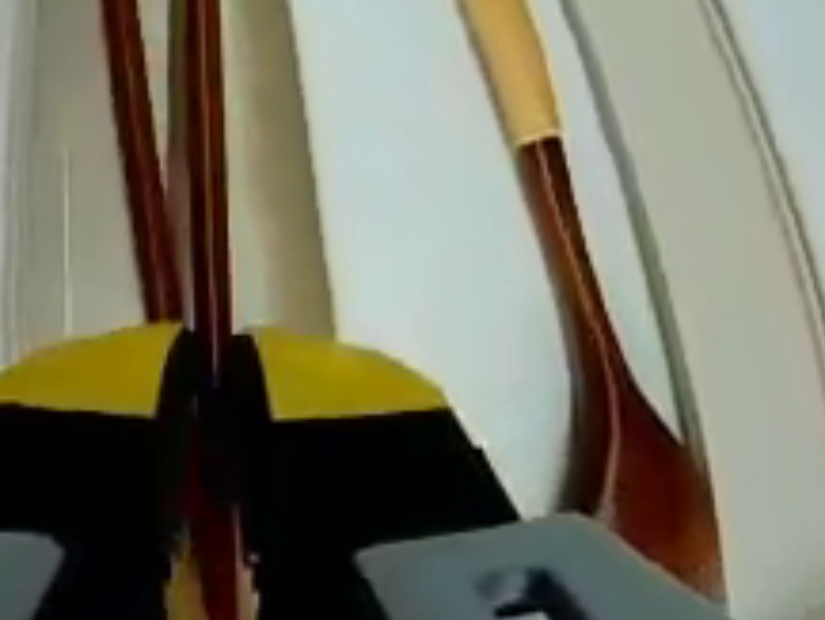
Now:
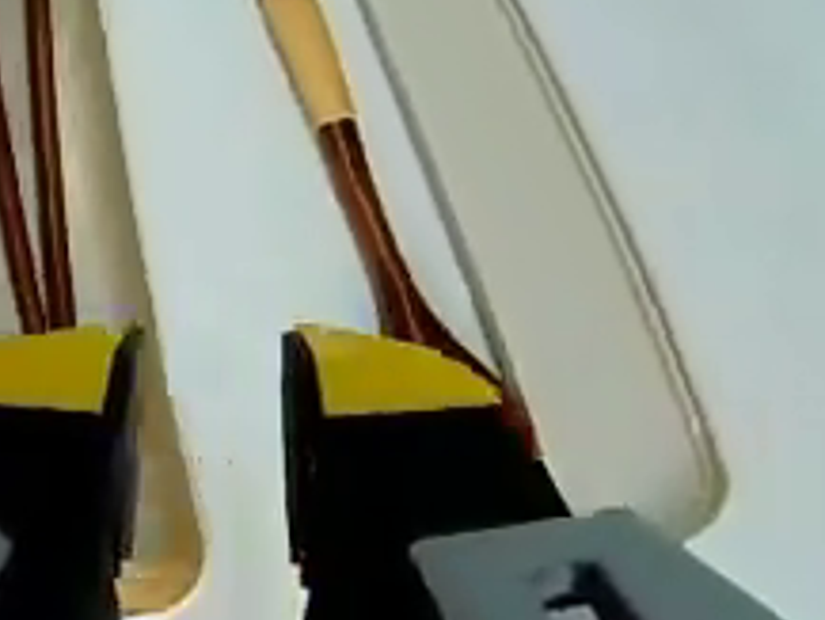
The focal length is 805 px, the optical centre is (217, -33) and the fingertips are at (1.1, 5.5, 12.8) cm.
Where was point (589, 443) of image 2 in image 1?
[759, 523]
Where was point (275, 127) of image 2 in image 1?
[471, 133]
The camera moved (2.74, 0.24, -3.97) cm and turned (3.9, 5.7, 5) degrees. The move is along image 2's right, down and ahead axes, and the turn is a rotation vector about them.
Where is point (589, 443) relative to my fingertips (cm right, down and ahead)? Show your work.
Same point in image 1: (759, 523)
Lens distortion: too large to triangulate
Depth by eye ≈ 16.1 cm
Right of the camera ≈ 9.4 cm
Down from the camera ≈ 12.0 cm
From the fingertips = (right, down, depth) − fingertips = (9.4, 12.0, 16.1) − (1.1, 5.5, 12.8) = (8.3, 6.5, 3.3) cm
Would the fingertips close on that exact spot? no
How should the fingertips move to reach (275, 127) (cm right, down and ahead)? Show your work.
Same point in image 1: (471, 133)
Lens distortion: too large to triangulate
Depth by eye ≈ 21.2 cm
Right of the camera = (x − centre x) × depth / focal length = (275 − 217) × 21.2 / 805 = 1.5 cm
Down from the camera = (y − centre y) × depth / focal length = (127 − (-33)) × 21.2 / 805 = 4.2 cm
From the fingertips = (right, down, depth) − fingertips = (1.5, 4.2, 21.2) − (1.1, 5.5, 12.8) = (0.4, -1.3, 8.4) cm
Would the fingertips close on that exact spot? no
